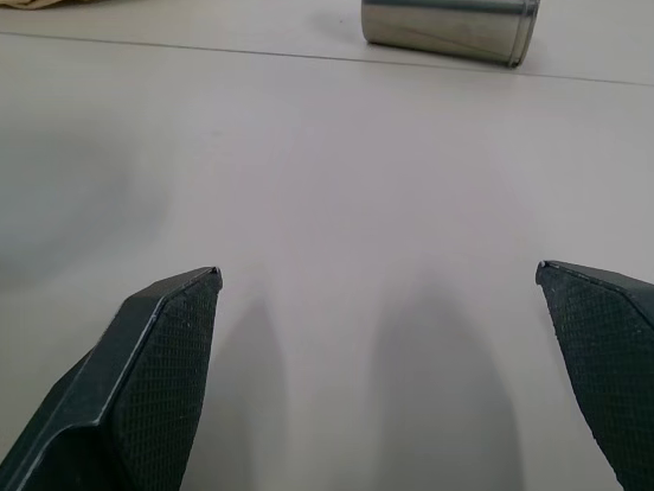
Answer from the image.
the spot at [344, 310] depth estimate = 130mm
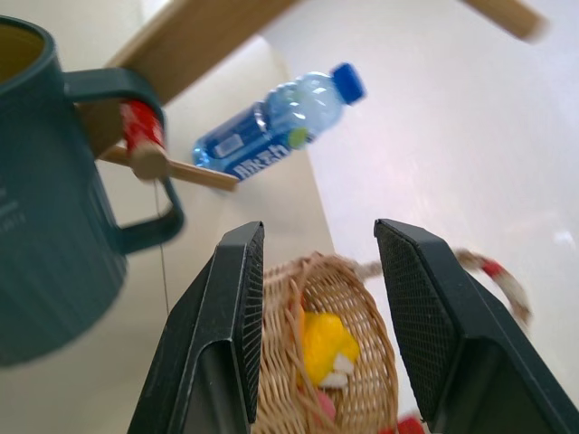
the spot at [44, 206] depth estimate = 107mm
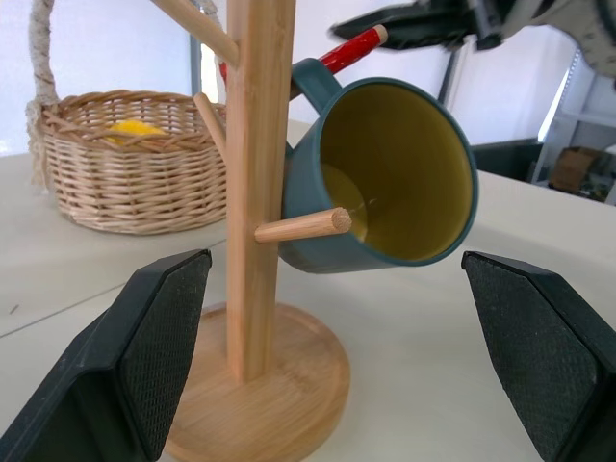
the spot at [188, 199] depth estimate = 387mm
